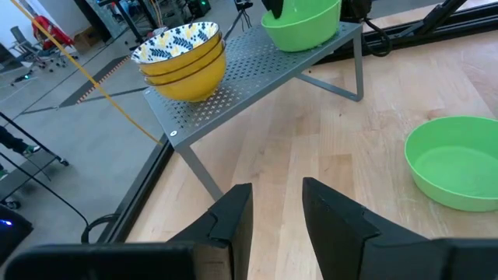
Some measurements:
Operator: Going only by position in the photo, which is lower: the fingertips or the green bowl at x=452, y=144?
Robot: the fingertips
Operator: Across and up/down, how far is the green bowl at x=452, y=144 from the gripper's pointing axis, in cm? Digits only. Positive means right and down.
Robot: 24.4, 5.4
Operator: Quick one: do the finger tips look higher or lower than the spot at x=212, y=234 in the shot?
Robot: higher
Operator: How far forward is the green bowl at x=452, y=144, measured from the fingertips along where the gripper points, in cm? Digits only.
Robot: 20.0
